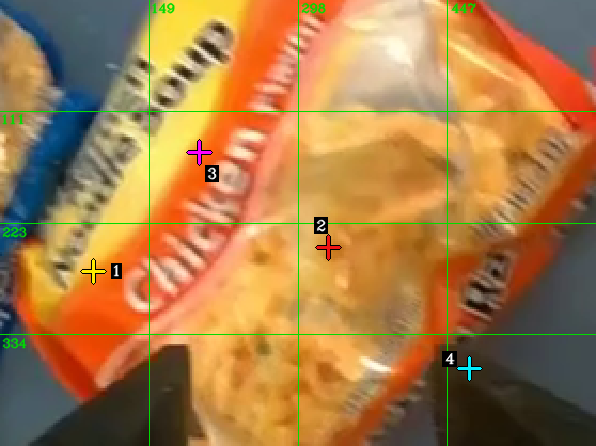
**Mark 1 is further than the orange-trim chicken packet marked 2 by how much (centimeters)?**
2.1 cm

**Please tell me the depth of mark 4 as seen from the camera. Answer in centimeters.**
9.6 cm

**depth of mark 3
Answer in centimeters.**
14.7 cm

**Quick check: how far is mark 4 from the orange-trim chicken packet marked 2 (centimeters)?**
4.7 cm

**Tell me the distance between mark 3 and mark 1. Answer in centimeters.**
3.7 cm

